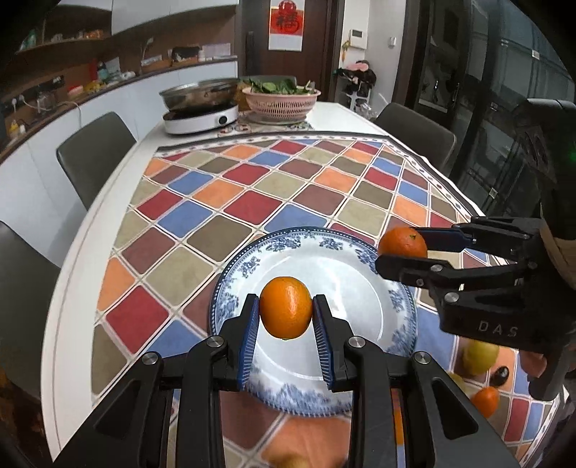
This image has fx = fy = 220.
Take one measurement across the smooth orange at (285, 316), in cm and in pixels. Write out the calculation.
True span ≈ 3.5 cm
Endpoints: (285, 276), (285, 340)
Span in the image = 340 - 276 = 64 px
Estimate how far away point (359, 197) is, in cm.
36.4
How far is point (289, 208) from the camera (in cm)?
33.3
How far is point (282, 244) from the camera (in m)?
0.270
